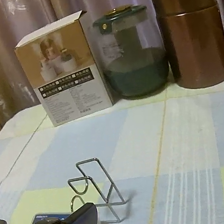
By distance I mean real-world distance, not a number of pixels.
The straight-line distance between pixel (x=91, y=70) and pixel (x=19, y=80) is 128.7 centimetres.
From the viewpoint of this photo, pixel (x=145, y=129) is 36.8 centimetres away.
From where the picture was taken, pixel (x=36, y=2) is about 129.7 centimetres away.
